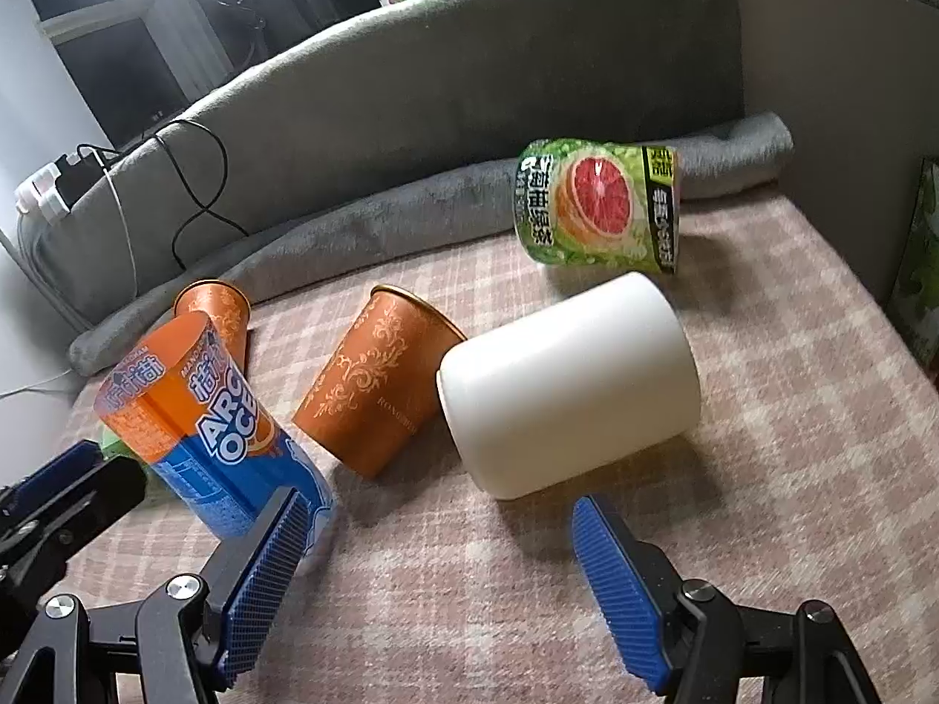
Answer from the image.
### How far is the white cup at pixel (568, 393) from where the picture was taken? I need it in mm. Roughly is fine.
160

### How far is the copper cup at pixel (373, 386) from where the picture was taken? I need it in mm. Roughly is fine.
212

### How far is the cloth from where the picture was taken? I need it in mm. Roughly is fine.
151

